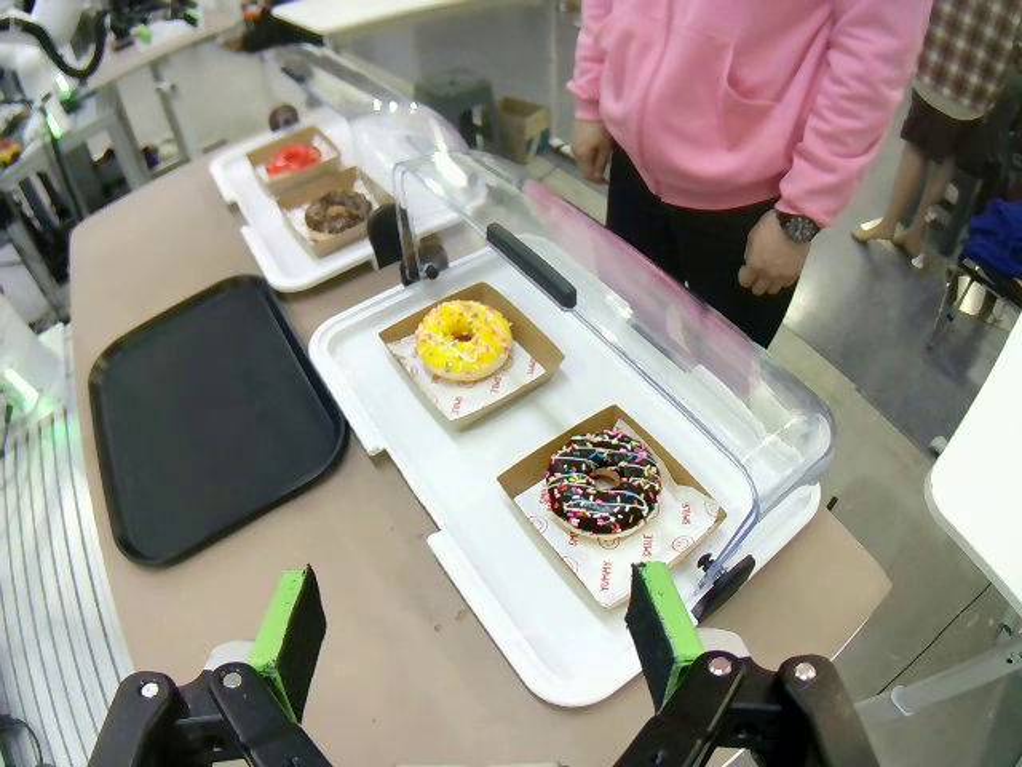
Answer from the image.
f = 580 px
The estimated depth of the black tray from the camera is 0.546 metres.
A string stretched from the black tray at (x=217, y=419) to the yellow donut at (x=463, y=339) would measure 0.270 metres.
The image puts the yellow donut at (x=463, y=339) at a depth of 0.556 metres.
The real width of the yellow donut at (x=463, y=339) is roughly 0.089 metres.
